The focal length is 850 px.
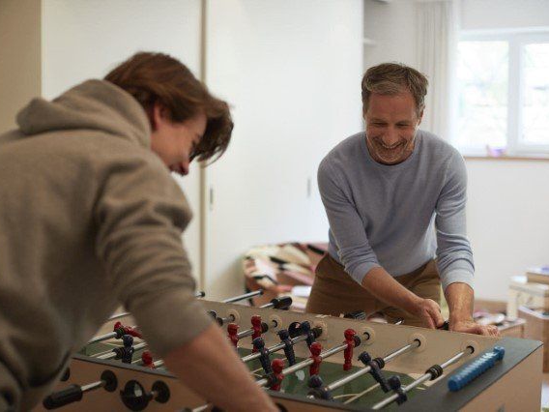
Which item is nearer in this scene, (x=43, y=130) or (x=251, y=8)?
(x=43, y=130)

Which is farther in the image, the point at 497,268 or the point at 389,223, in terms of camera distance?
the point at 497,268

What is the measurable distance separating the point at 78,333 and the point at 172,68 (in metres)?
0.45

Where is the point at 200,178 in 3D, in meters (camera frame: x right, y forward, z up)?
(-0.42, 4.82, 0.16)

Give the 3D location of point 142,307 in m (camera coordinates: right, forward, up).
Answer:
(-0.18, 1.15, -0.14)

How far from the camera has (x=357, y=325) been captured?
2.32 metres

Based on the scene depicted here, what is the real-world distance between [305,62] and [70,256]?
15.6 feet

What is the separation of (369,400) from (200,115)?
2.81 feet

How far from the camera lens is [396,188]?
2844 millimetres

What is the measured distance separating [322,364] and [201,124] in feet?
3.37

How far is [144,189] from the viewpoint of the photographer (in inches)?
46.5

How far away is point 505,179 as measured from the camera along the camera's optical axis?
675 centimetres

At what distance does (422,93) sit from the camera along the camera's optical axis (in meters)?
2.70

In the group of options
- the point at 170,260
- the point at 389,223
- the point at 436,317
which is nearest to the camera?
the point at 170,260

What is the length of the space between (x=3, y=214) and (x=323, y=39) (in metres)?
5.03

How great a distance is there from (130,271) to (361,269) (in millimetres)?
1636

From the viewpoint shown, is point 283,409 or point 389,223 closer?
point 283,409

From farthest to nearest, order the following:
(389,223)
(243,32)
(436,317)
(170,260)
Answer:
(243,32)
(389,223)
(436,317)
(170,260)

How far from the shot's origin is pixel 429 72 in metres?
6.81

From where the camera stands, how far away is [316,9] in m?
5.94

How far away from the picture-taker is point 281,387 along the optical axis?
2.02 metres

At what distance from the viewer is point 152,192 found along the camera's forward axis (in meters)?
1.18

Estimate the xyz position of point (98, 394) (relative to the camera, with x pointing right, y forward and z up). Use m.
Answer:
(-0.39, 1.88, -0.42)
